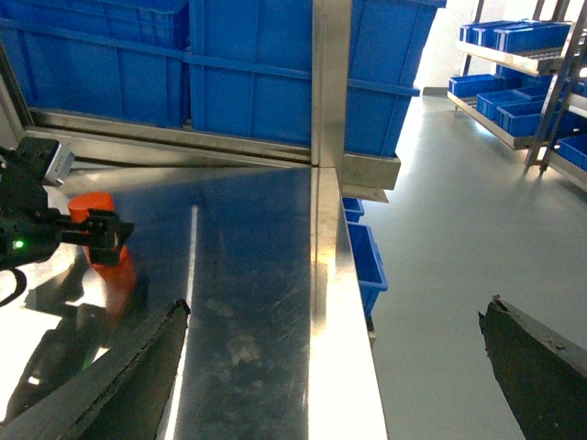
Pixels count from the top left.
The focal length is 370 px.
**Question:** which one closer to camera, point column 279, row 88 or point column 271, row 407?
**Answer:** Point column 271, row 407

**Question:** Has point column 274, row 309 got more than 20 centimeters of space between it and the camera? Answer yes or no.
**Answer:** Yes

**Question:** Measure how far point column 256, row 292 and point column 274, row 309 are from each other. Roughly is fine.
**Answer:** 4 centimeters

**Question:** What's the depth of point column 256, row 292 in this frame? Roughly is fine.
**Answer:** 42 centimeters

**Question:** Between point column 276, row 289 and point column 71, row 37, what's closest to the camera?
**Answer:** Point column 276, row 289

